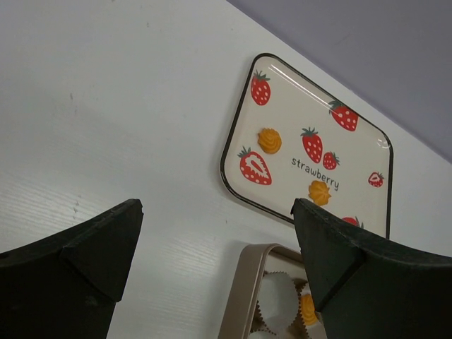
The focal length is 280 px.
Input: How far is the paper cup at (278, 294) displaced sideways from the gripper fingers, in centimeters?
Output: 7.3 centimeters to the right or so.
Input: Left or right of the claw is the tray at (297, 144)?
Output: The answer is right.
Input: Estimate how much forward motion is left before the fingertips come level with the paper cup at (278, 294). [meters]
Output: Roughly 0.023 meters.
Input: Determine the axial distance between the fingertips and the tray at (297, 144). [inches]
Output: 9.7 inches forward.
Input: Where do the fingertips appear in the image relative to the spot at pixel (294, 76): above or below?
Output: The fingertips appear below the spot at pixel (294, 76) in the image.
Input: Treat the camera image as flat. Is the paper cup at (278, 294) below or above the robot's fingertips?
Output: In the camera image, the paper cup at (278, 294) is below the robot's fingertips.
